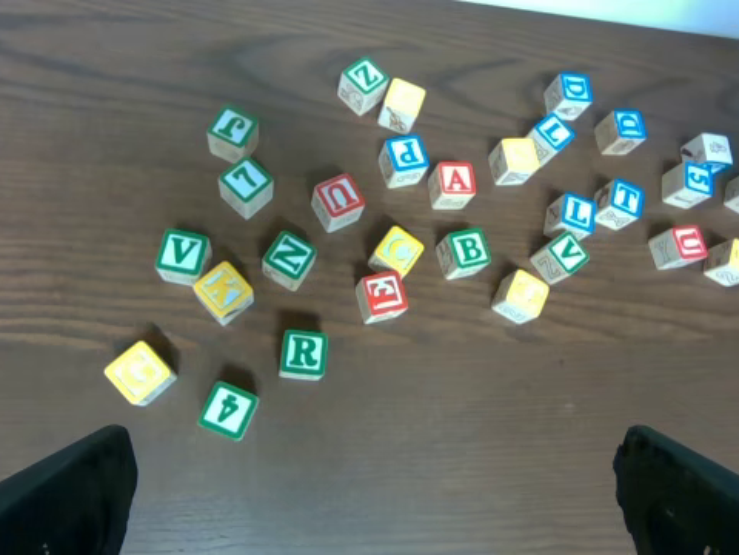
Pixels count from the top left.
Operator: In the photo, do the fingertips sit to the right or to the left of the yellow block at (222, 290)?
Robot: Right.
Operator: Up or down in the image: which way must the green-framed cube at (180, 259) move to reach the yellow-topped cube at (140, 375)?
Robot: Down.
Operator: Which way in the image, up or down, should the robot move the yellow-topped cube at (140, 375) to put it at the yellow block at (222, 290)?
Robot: Up.
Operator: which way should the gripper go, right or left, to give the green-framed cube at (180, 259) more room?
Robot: Right.
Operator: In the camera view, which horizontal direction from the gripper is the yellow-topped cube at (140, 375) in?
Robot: Left.
